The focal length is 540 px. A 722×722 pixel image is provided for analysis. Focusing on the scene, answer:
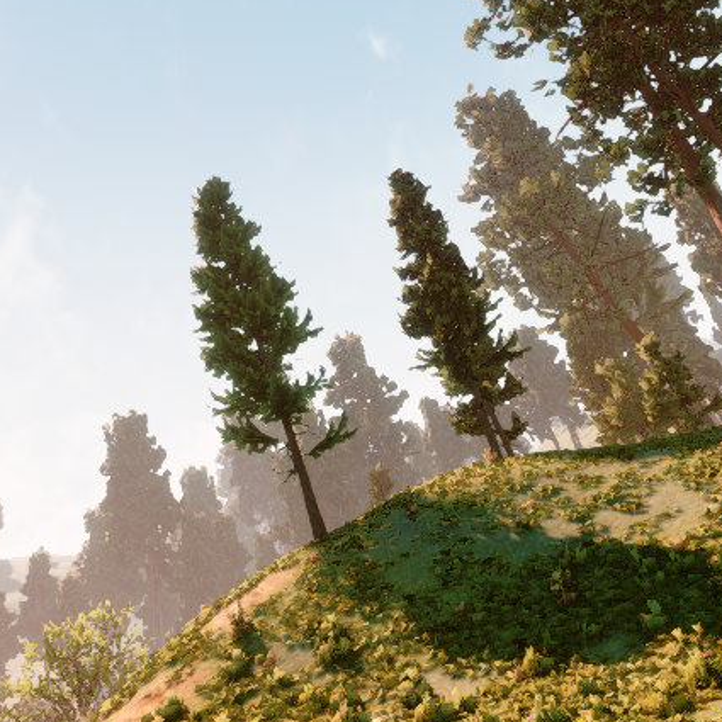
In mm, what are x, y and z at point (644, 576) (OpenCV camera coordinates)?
(5636, 4216, 11267)

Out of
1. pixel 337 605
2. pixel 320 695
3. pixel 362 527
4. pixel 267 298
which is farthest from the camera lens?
pixel 267 298

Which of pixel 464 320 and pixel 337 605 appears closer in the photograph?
pixel 337 605

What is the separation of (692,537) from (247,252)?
19.7 metres

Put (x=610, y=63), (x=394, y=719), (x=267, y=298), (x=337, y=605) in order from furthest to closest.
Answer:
1. (x=610, y=63)
2. (x=267, y=298)
3. (x=337, y=605)
4. (x=394, y=719)

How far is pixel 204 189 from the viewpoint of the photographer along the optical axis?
80.7 feet

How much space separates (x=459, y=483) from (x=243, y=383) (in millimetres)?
8440

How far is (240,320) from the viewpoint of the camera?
72.9 feet

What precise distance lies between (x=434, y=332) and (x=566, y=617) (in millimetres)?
17396

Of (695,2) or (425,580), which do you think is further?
(695,2)

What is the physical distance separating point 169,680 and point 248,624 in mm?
2048

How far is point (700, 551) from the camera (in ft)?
38.1

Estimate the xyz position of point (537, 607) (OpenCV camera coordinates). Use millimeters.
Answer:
(3784, 5200, 12238)

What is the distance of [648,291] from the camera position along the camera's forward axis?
6545 cm

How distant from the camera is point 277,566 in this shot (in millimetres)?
18350

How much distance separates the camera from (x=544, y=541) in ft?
48.5

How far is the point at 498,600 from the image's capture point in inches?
512

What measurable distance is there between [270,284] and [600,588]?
1574cm

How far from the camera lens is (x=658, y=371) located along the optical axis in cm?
3513

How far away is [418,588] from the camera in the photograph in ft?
47.2

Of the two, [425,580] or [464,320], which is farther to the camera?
[464,320]

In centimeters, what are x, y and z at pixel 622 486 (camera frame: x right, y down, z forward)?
(753, 353, 1606)

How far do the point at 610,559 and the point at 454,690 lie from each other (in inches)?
209
